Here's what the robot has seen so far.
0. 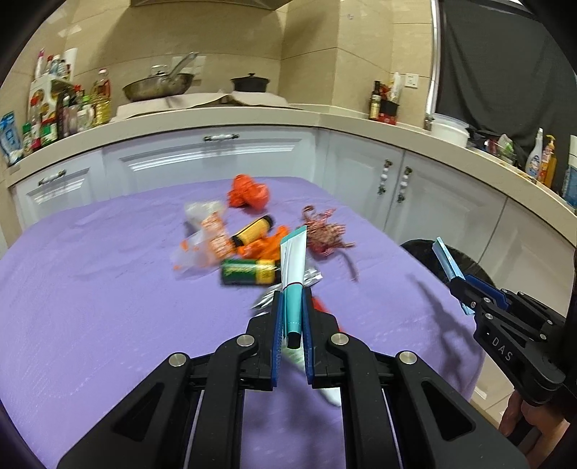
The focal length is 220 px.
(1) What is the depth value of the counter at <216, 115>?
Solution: 22.9 inches.
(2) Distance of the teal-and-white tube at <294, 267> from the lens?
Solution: 5.2 inches.
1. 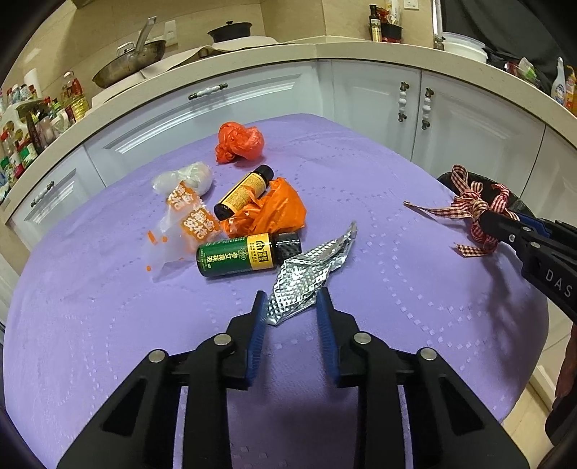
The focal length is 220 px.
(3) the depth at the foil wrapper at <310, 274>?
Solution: 5.2 inches.
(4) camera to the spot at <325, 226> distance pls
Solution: 6.7 inches.
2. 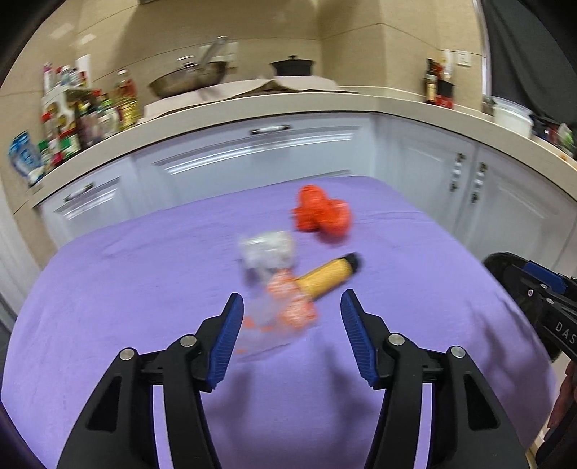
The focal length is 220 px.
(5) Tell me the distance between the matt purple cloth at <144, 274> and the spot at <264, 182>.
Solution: 19.4 inches.
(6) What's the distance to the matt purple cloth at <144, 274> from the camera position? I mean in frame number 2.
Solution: 9.2 inches.
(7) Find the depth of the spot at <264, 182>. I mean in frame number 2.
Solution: 25.9 inches.
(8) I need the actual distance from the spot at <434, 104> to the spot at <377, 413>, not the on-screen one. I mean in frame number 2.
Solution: 43.2 inches.
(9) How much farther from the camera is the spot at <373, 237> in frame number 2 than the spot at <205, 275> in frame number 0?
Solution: 1.7 inches.
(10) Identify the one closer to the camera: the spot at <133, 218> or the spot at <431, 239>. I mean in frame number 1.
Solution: The spot at <431, 239>.
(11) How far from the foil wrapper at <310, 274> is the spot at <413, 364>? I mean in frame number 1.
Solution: 3.1 inches.
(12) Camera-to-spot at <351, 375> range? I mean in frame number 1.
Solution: 2.5 inches.
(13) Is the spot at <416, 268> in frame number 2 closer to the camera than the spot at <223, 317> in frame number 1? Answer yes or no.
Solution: No.
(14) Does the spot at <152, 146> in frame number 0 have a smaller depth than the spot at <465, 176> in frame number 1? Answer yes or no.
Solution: No.
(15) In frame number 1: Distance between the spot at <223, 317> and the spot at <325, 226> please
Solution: 4.0 inches.
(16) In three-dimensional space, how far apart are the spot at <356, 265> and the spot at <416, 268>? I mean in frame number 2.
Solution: 2.9 inches.
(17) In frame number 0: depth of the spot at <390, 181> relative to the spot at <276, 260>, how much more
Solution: 16.5 inches.
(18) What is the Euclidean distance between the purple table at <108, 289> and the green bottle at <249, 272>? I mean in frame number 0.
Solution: 6.4 inches.
